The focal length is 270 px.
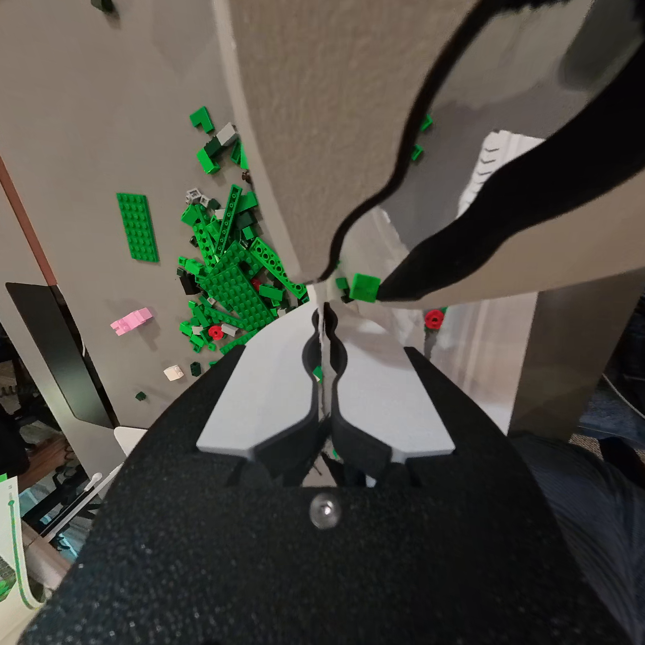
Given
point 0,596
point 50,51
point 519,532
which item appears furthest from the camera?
point 0,596

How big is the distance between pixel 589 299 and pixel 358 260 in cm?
16.3

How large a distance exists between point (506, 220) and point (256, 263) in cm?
22.1

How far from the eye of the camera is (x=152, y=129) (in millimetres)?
231

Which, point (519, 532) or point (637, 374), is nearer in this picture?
point (519, 532)

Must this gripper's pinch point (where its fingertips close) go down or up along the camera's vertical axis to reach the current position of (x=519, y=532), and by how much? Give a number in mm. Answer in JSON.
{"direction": "down", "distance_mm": 48}

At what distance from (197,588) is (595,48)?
26.6cm

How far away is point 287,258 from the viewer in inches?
2.37

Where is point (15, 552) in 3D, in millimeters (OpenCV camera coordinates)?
(-306, 230, 270)

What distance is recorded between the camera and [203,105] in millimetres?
211

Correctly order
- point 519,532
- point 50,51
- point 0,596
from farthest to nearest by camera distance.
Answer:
1. point 0,596
2. point 50,51
3. point 519,532

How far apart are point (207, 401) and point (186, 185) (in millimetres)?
240

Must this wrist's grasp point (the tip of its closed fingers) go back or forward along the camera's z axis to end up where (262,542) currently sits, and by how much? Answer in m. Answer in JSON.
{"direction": "back", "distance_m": 0.098}

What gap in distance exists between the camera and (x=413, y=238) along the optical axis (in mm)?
206

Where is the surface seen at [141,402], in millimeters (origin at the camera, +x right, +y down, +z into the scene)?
(-273, 120, 407)

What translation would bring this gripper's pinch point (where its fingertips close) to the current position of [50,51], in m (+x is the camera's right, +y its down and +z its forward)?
(-0.231, -0.220, 0.085)

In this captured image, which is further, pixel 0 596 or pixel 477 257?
pixel 0 596

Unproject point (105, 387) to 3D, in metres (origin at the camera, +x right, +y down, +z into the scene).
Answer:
(-0.336, 0.101, 0.418)

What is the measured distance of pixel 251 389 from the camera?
0.260 feet

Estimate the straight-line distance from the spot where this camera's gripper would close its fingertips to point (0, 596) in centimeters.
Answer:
42.0

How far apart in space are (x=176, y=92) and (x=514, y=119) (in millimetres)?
243

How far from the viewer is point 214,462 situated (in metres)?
0.06

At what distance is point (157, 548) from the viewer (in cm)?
4.5

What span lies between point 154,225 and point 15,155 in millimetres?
174

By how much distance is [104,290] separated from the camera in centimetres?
33.1

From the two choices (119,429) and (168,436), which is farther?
(119,429)

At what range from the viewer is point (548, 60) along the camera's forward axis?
0.489 ft
